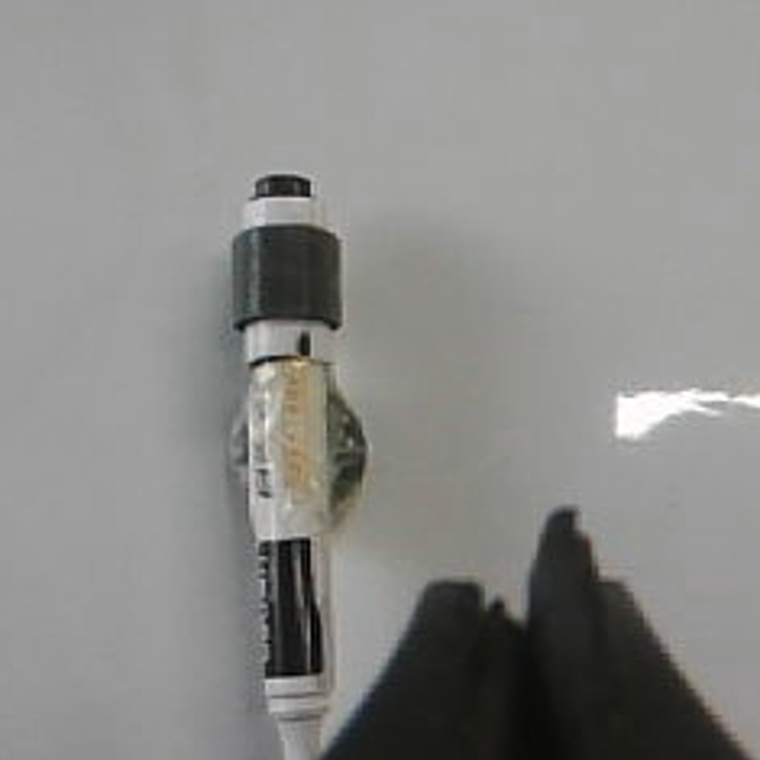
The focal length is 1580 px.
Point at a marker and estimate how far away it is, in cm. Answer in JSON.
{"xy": [282, 257], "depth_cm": 35.9}
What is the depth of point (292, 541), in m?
0.339
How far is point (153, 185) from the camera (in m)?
0.385
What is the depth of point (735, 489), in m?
0.364
